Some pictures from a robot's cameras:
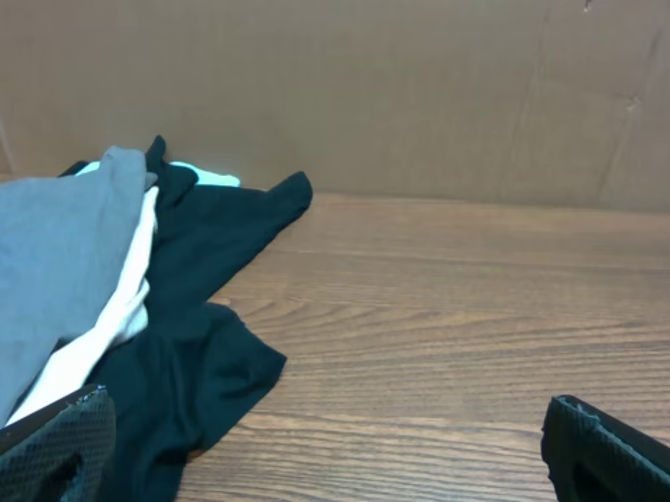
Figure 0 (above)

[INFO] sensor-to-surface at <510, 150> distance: 23.6 inches.
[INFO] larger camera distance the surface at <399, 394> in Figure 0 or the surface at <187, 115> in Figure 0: The surface at <187, 115> in Figure 0.
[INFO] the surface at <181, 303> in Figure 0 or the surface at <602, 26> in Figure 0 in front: The surface at <181, 303> in Figure 0.
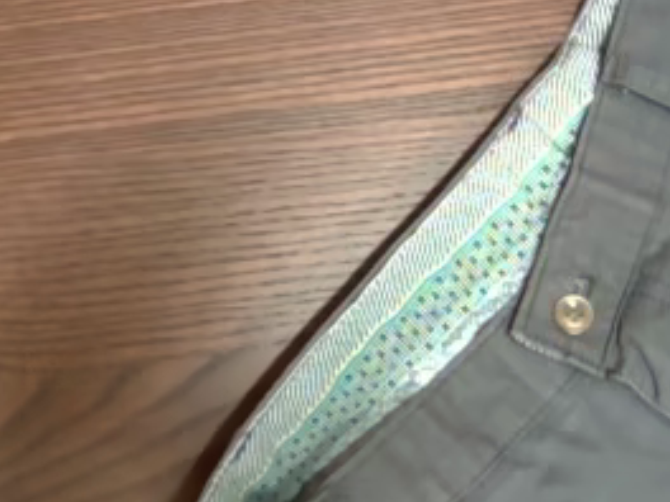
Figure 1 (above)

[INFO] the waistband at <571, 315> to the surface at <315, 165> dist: 4.5 inches.
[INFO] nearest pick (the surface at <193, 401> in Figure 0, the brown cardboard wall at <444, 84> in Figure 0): The surface at <193, 401> in Figure 0.
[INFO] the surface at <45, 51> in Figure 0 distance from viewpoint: 20.9 inches.
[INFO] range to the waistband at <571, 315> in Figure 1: 12.7 inches.
